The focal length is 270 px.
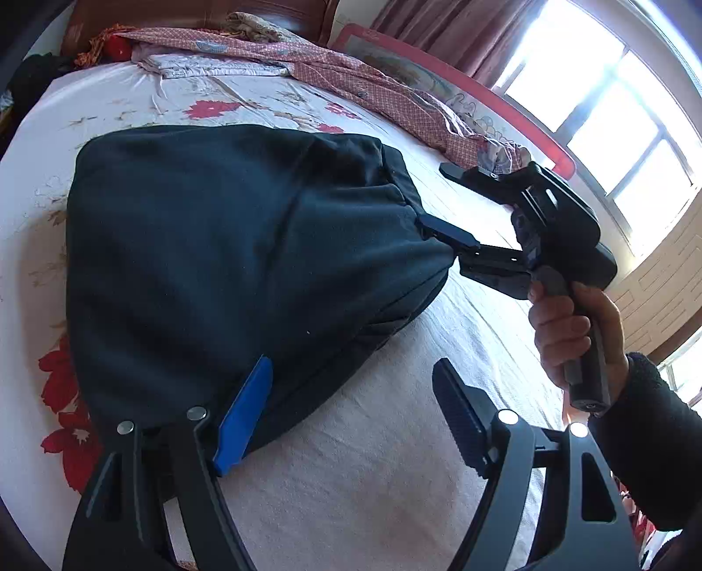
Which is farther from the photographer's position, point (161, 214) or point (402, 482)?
point (402, 482)

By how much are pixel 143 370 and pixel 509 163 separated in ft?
3.055

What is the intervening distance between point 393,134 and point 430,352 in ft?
1.977

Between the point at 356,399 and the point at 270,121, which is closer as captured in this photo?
the point at 356,399

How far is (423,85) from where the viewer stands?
1.179 m

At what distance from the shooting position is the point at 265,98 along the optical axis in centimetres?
43.0

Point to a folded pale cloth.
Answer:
(219,65)

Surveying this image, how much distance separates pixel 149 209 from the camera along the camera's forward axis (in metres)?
0.103

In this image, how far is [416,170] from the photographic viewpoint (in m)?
0.498

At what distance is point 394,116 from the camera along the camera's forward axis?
0.685 m

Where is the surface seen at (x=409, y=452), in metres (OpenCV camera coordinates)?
(0.038, 0.103, 0.152)

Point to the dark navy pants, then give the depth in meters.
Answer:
(228, 246), 0.125 meters

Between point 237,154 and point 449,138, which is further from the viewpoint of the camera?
point 449,138

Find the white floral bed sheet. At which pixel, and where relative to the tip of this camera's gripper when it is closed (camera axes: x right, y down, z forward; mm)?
(377,474), offset (16, 72, 5)

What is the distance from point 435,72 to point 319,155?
1.537 meters

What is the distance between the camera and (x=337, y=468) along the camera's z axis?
0.129m

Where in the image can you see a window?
(614, 92)

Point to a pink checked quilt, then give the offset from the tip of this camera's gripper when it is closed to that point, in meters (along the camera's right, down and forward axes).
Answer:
(359, 83), offset (0.027, -0.731, 0.561)

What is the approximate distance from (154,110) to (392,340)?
46.6 centimetres

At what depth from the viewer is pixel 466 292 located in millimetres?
298

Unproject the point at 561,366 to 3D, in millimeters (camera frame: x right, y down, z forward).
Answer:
(161, 55, 156)

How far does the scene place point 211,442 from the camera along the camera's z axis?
0.209 feet
